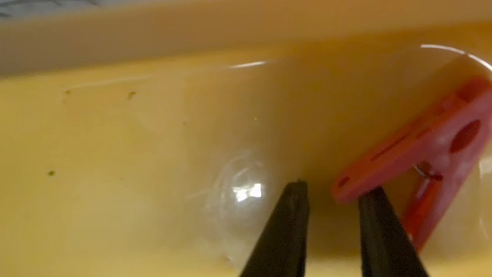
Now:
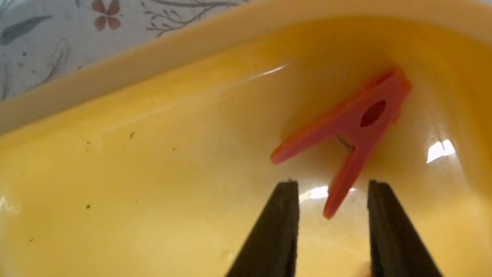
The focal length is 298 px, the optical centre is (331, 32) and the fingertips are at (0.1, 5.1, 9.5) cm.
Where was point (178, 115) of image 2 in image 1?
[199, 82]
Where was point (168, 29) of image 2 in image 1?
out of view
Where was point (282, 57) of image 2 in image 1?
[351, 43]
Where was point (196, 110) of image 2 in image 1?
[225, 82]
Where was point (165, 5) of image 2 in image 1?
out of view
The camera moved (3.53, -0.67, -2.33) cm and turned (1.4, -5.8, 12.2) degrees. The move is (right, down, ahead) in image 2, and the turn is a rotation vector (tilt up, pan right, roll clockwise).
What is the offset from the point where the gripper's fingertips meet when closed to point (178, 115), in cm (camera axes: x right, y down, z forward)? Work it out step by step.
In image 1: (199, 82)
Lens distortion: small
Corrected for the turn = (199, 82) rotated by (-1.4, 5.8, -12.2) degrees = (246, 110)
Shift in x = 246 − 178 = 68 px
Pixels from centre = 246 − 331 = -85 px
Depth = (focal length × move right − pixels from centre × move ahead) / shift = (298 × 3.53 − (-85) × (-2.33)) / 68 = (1051.94 − 198.05) / 68 = 853.89 / 68 = 12.6 cm
Right of the camera ≈ -6.6 cm
Down from the camera ≈ 3.2 cm
From the fingertips = (right, down, depth) − fingertips = (-6.6, 3.2, 12.6) − (0.1, 5.1, 9.5) = (-6.7, -1.9, 3.1) cm
Is that point where the fingertips would close? no
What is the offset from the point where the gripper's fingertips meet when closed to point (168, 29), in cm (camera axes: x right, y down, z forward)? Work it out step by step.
In image 1: out of view, so can't triangulate
Depth ≈ 12.3 cm
Right of the camera = (x − centre x) × depth / focal length = (168 − 331) × 12.3 / 298 = -6.7 cm
Down from the camera = (y − centre y) × depth / focal length = (29 − 32) × 12.3 / 298 = -0.1 cm
From the fingertips = (right, down, depth) − fingertips = (-6.7, -0.1, 12.3) − (0.1, 5.1, 9.5) = (-6.8, -5.2, 2.8) cm
Is that point where the fingertips would close? no
